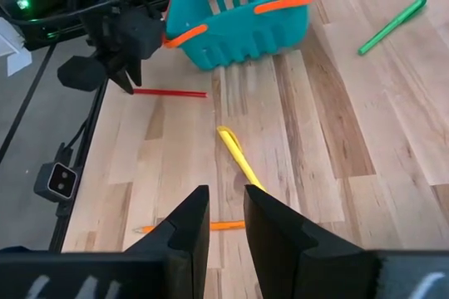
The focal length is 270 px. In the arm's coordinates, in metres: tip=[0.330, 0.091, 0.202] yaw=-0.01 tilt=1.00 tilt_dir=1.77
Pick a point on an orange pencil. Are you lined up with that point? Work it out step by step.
Orange pencil: pixel (224, 225)
Where the gripper would land if it went straight down: (276, 281)
Offset right in the image ≈ -0.051 m
Offset up in the image ≈ 0.061 m
Image right, in the arm's axes = (cos(yaw), sin(yaw)) = (cos(-0.01), sin(-0.01)) = (1.000, -0.010)
Image up, in the arm's axes = (-sin(yaw), cos(yaw)) = (0.010, 1.000)
Move = offset right × image right + offset up × image up = -0.051 × (1.000, -0.010) + 0.061 × (0.010, 1.000) = (-0.050, 0.062) m
New position = tip + move = (0.330, 0.091) + (-0.050, 0.062) = (0.280, 0.153) m
Distance to move = √((-0.050)² + 0.062²) = 0.080 m
Lined up (within 0.02 m)? 0.080 ≥ 0.02, so no
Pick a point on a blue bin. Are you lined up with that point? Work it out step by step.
Blue bin: pixel (245, 34)
Where the gripper would land if it went straight down: (276, 281)
Offset right in the image ≈ 0.009 m (as if seen from straight overhead; perspective puts the point's pixel left of the landing spot)
Offset up in the image ≈ 0.300 m
Image right, in the arm's axes = (cos(yaw), sin(yaw)) = (cos(-0.01), sin(-0.01)) = (1.000, -0.010)
Image up, in the arm's axes = (-sin(yaw), cos(yaw)) = (0.010, 1.000)
Move = offset right × image right + offset up × image up = 0.009 × (1.000, -0.010) + 0.300 × (0.010, 1.000) = (0.012, 0.300) m
New position = tip + move = (0.330, 0.091) + (0.012, 0.300) = (0.342, 0.391) m
Distance to move = √(0.012² + 0.300²) = 0.300 m
Lined up (within 0.02 m)? 0.300 ≥ 0.02, so no
